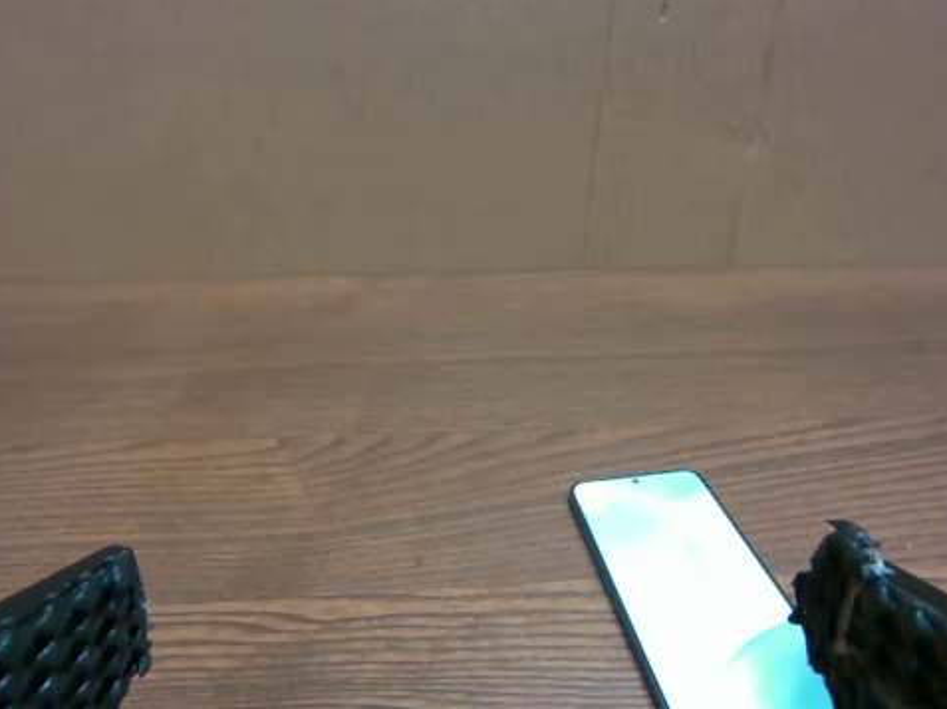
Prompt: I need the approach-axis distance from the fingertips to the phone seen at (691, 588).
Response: ~139 mm.

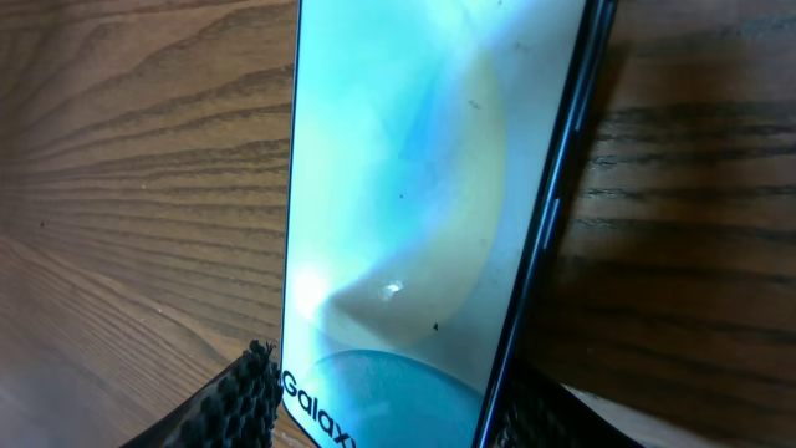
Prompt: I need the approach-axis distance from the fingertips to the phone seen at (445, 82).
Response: ~19 mm.

